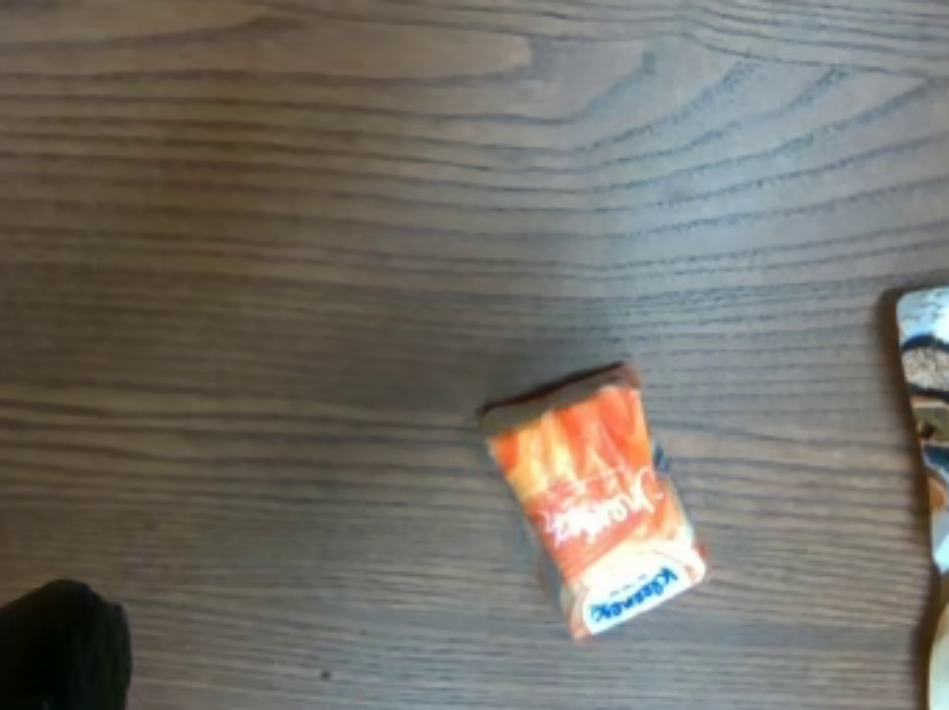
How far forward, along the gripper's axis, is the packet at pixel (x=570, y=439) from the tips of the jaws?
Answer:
16.0 cm
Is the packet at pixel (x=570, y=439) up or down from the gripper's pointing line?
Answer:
down
